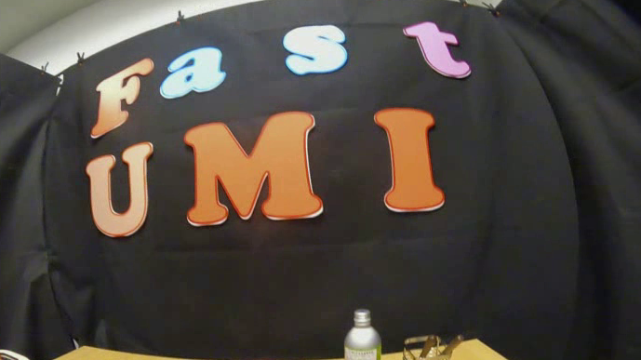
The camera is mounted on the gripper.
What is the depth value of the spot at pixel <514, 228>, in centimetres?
73.7
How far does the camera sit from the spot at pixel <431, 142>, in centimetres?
81.5
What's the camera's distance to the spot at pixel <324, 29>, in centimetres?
97.0
